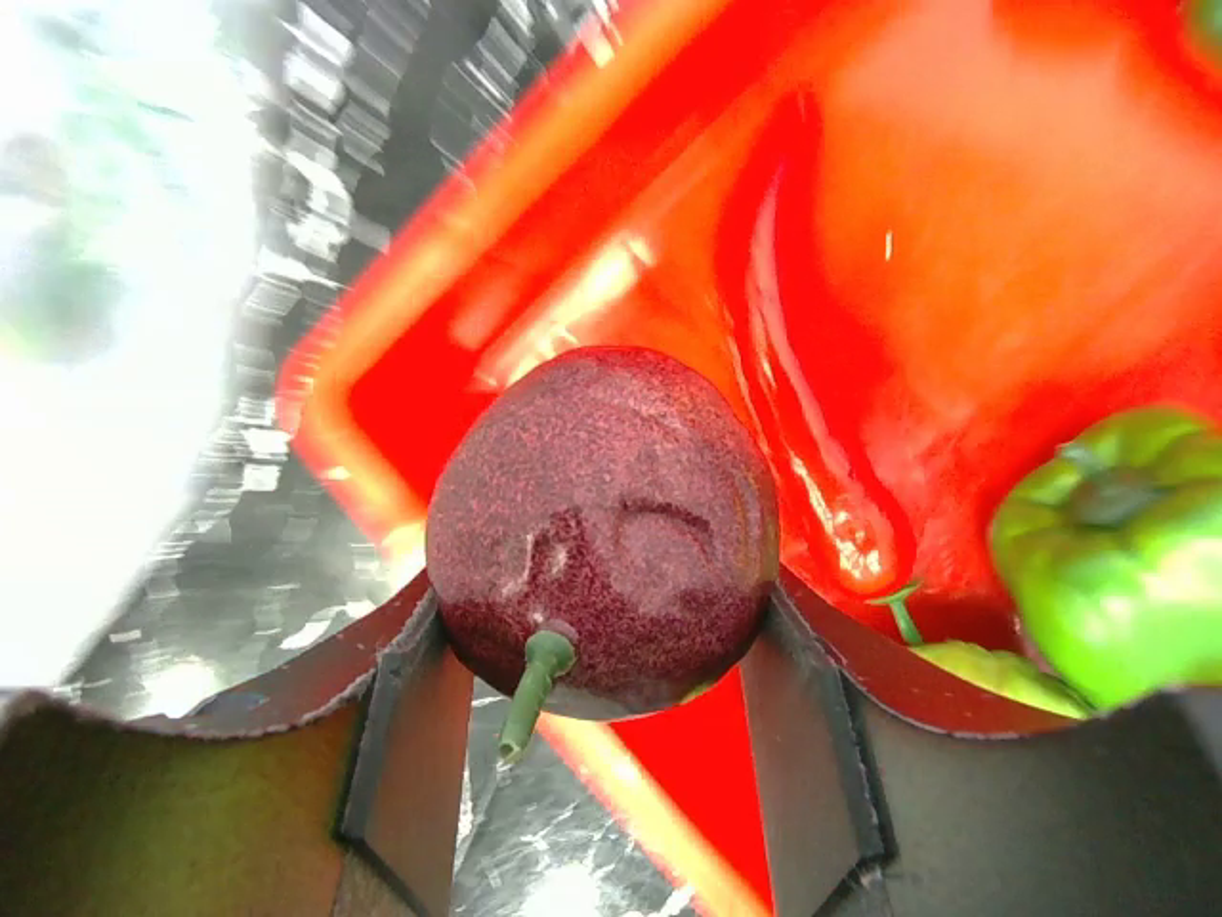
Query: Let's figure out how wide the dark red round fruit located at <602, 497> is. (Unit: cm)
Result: 5.2
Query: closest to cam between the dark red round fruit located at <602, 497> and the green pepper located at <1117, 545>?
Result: dark red round fruit
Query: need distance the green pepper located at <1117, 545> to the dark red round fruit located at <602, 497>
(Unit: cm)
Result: 15.7
